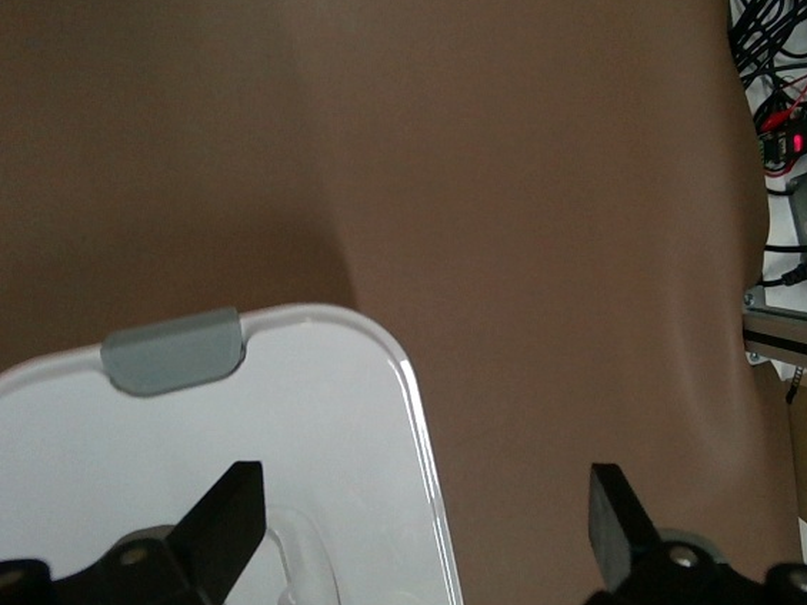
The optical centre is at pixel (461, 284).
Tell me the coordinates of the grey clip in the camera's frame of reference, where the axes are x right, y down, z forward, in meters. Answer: -0.145, 0.033, 0.275
